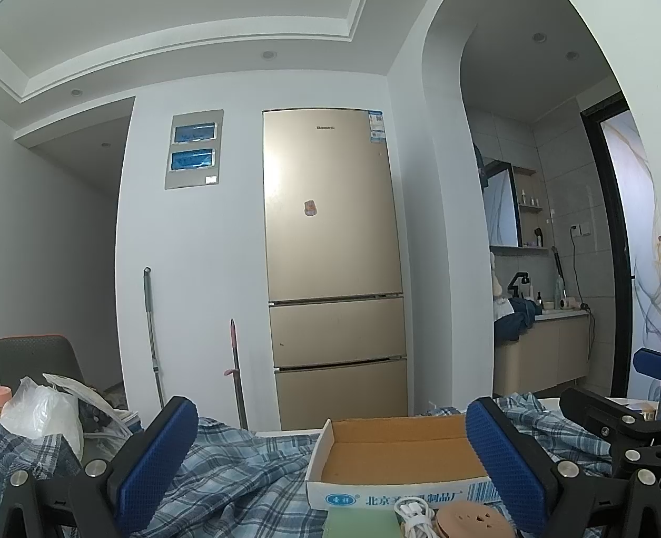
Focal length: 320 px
At what distance from the camera does the spot at pixel (59, 294) appear? Measure in meters.
2.23 meters
Distance of the spot at pixel (348, 346) from the lens? Measure in meters.
1.21 meters
Which one is deeper in the image, the spot at pixel (224, 57) or the spot at pixel (352, 499)?
the spot at pixel (224, 57)
What's the camera depth reading for the spot at pixel (421, 324)? Measure in meters.
1.69 meters
Where along the depth axis is the spot at pixel (564, 150), counting from the camera? Measure in meters.
1.80 meters
